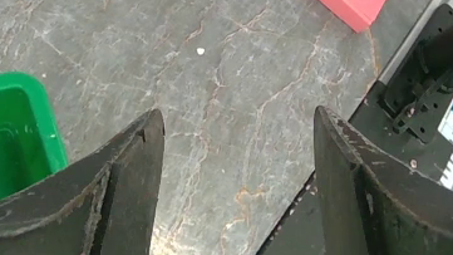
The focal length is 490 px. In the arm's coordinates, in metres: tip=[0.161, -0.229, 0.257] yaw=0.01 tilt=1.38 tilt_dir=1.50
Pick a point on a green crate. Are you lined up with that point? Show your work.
Green crate: at (0, 113)
Spot straight below the gripper: (102, 235)
Gap right in the image ~ -0.080 m
Gap up in the image ~ 0.071 m
Image right, in the arm's axes = (cos(yaw), sin(yaw)) = (cos(0.01), sin(0.01)) = (1.000, 0.010)
Image up, in the arm's axes = (-sin(yaw), cos(yaw)) = (-0.010, 1.000)
Move = gap right * image right + gap up * image up = -0.080 * (1.000, 0.010) + 0.071 * (-0.010, 1.000) = (-0.081, 0.070) m
Target = tip + move = (0.161, -0.229) + (-0.081, 0.070) = (0.080, -0.159) m
Distance to move = sqrt((-0.081)**2 + 0.070**2) = 0.107 m
Lined up (within 0.02 m)? 0.107 >= 0.02, so no
